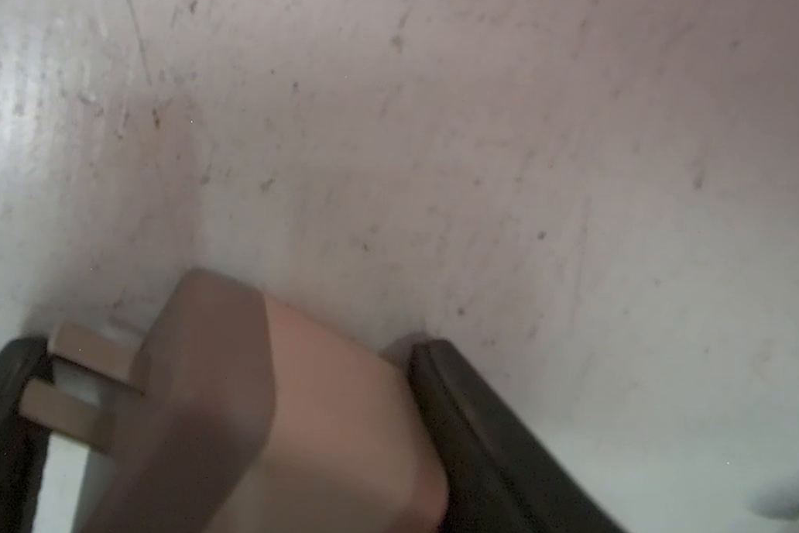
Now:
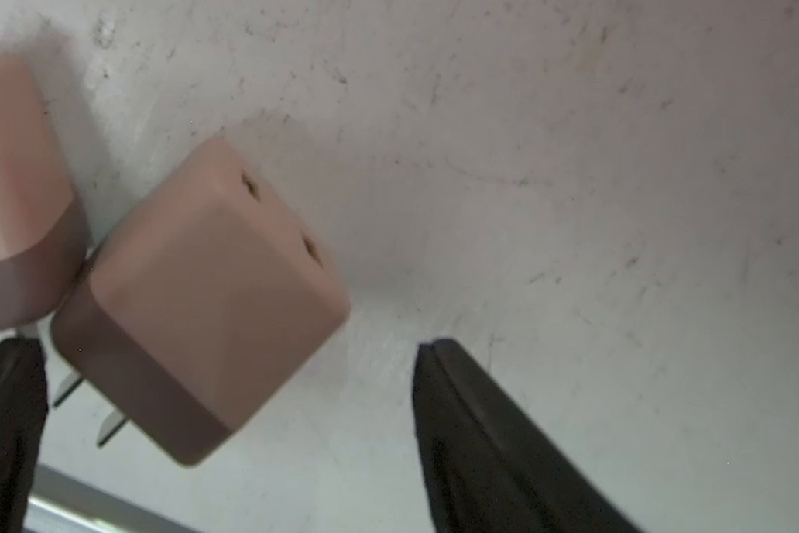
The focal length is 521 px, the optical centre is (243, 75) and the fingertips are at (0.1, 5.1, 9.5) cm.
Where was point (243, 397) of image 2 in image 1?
out of view
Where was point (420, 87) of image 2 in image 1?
out of view
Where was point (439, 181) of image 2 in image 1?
[14, 318]
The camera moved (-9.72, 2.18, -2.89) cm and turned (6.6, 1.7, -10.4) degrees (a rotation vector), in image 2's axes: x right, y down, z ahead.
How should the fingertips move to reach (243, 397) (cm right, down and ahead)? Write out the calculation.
Same point in image 1: out of view, so can't triangulate
Depth by eye ≈ 9.9 cm
Right of the camera ≈ 0.0 cm
Down from the camera ≈ 5.7 cm
From the fingertips = (right, down, depth) − fingertips = (0.0, 5.7, 9.9) − (0.1, 5.1, 9.5) = (-0.1, 0.6, 0.4) cm
Between the fingers? yes
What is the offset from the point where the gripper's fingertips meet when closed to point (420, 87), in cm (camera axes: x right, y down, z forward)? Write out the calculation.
Same point in image 1: out of view, so can't triangulate
Depth by eye ≈ 11.5 cm
Right of the camera = (x − centre x) × depth / focal length = (420 − 243) × 11.5 / 521 = 3.9 cm
Down from the camera = (y − centre y) × depth / focal length = (87 − 75) × 11.5 / 521 = 0.3 cm
From the fingertips = (right, down, depth) − fingertips = (3.9, 0.3, 11.5) − (0.1, 5.1, 9.5) = (3.8, -4.8, 2.0) cm
Between the fingers? no
